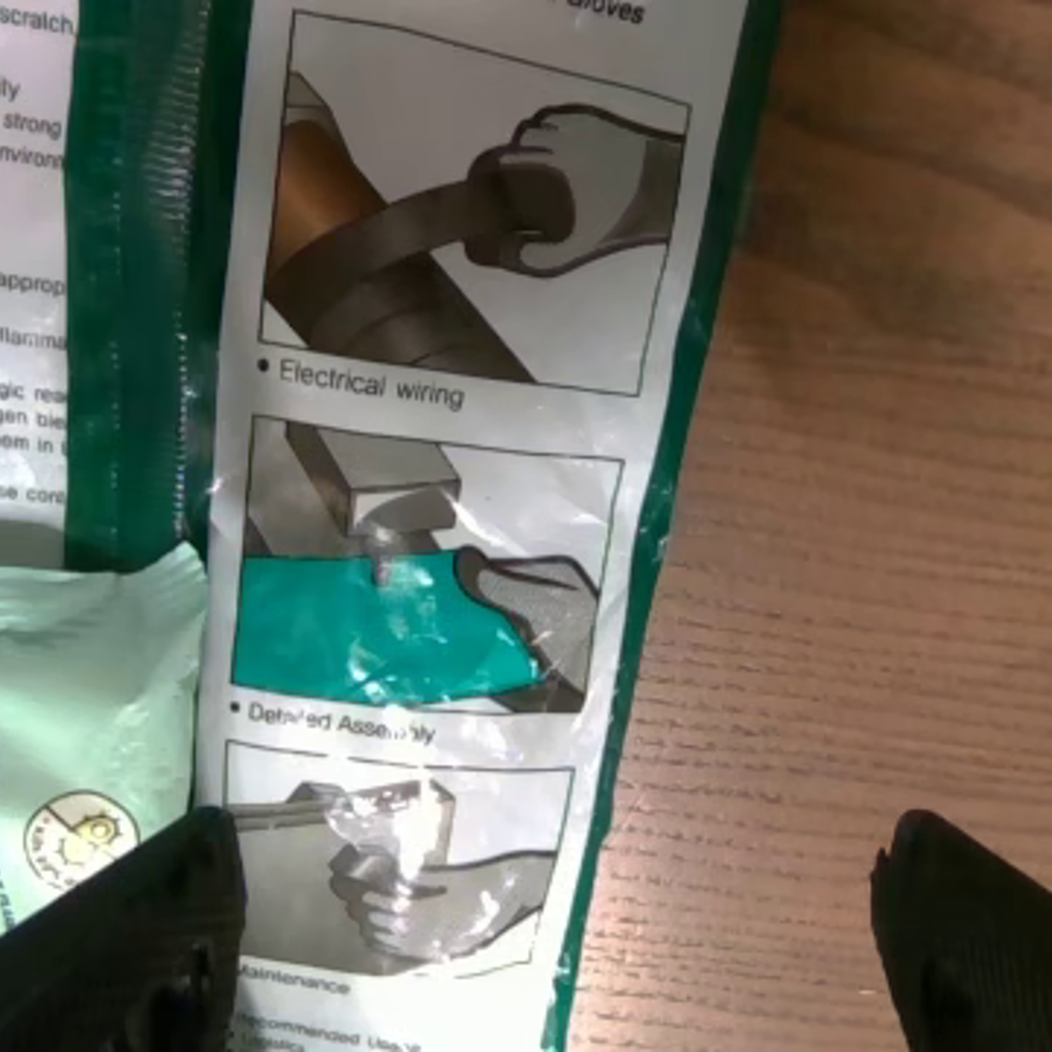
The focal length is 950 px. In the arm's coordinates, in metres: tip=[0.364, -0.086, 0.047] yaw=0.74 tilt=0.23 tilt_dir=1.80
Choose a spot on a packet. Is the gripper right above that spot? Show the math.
Packet: at (30, 658)
Spot straight below the gripper: (513, 685)
Error right in the image: about -0.060 m
Error up in the image: about 0.011 m
Image right, in the arm's axes = (cos(yaw), sin(yaw)) = (cos(0.74), sin(0.74)) = (0.738, 0.674)
Image up, in the arm's axes = (-sin(yaw), cos(yaw)) = (-0.674, 0.738)
Move = error right * image right + error up * image up = -0.060 * (0.738, 0.674) + 0.011 * (-0.674, 0.738) = (-0.052, -0.032) m
New position = tip + move = (0.364, -0.086) + (-0.052, -0.032) = (0.312, -0.118) m
Distance to move = sqrt((-0.052)^2 + (-0.032)^2) = 0.061 m
Lined up (within 0.02 m)? 0.061 >= 0.02, so no
